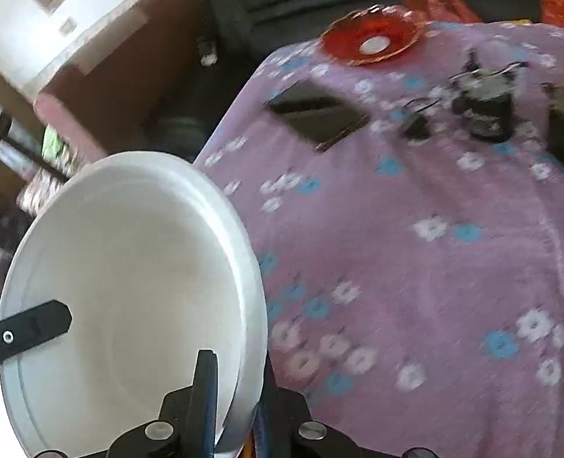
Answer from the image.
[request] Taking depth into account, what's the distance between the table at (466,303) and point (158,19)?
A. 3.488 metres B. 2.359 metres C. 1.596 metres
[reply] C
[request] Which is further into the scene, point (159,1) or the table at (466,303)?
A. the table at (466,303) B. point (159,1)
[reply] B
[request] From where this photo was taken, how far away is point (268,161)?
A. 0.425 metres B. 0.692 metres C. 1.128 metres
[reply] A
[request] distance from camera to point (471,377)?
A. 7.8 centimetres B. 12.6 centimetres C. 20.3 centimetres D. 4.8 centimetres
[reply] C
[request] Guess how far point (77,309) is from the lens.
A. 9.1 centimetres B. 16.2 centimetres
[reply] B
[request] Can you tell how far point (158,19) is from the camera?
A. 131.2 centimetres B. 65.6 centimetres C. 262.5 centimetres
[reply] A
